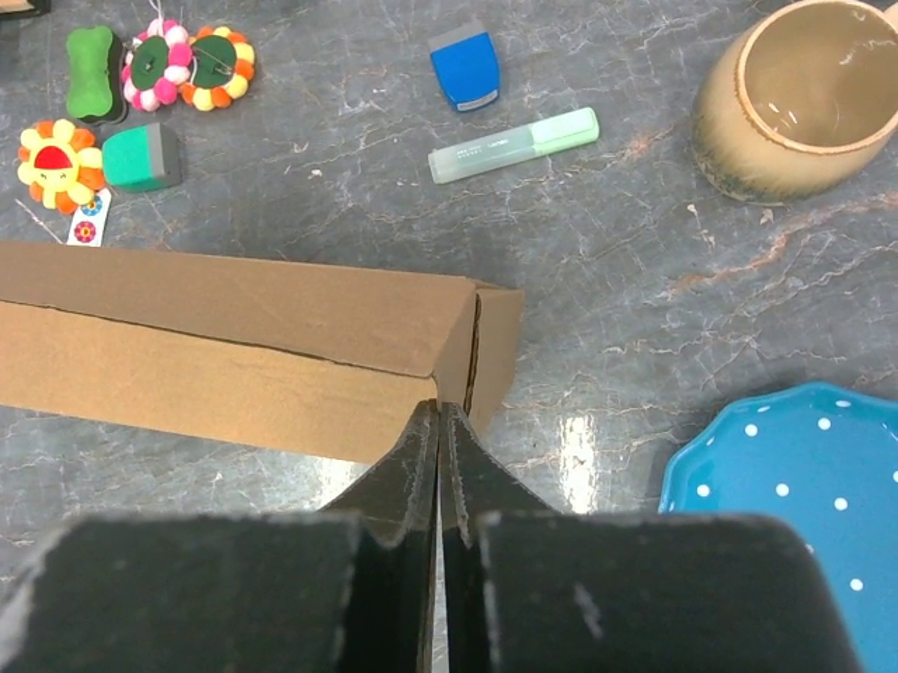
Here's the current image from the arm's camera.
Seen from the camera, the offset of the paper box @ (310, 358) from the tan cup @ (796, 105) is 27cm left, 15cm down and 17cm back.
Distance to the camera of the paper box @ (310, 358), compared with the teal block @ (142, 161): closer.
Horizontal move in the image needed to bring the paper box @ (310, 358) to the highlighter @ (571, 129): right.
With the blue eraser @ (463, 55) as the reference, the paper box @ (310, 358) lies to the left in the picture.
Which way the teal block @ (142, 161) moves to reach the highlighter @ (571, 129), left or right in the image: right.
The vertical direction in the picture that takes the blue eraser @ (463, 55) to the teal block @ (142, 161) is down.
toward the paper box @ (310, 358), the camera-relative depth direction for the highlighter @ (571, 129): closer
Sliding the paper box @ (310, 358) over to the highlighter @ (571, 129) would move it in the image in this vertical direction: up.
